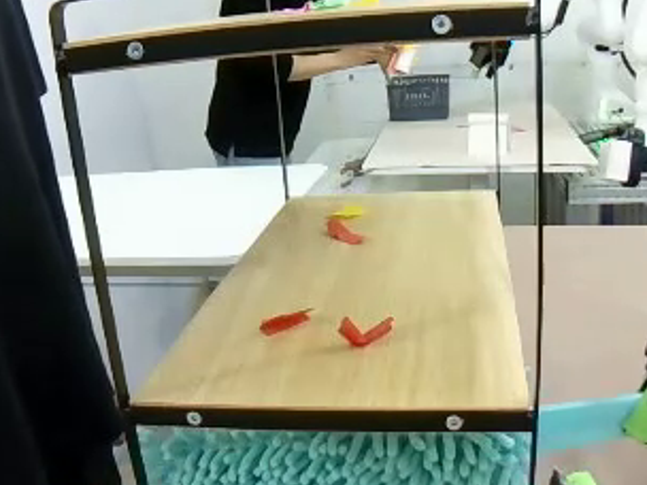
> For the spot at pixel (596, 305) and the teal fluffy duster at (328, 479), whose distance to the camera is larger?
The more distant is the spot at pixel (596, 305).
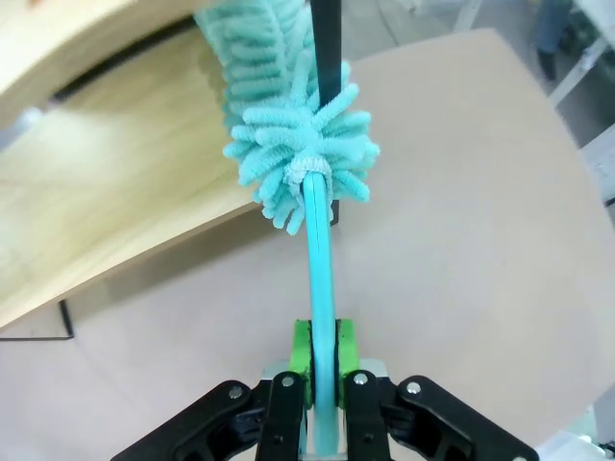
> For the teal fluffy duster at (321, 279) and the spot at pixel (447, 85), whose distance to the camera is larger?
The more distant is the spot at pixel (447, 85).
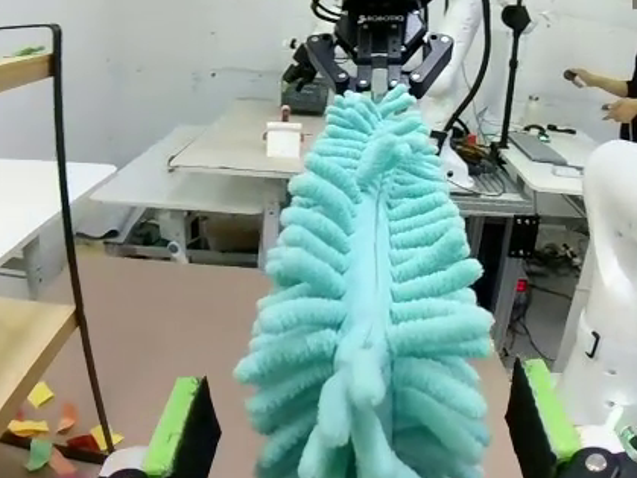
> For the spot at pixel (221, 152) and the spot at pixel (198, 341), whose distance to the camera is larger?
The more distant is the spot at pixel (221, 152).
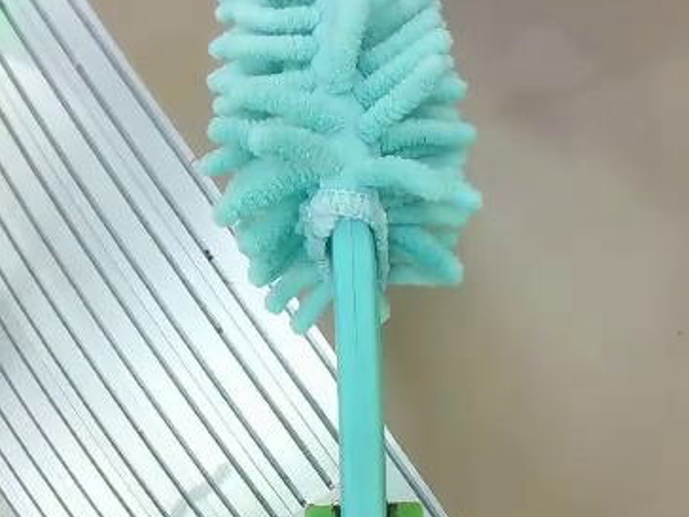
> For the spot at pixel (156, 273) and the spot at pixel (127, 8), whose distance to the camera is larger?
The more distant is the spot at pixel (156, 273).
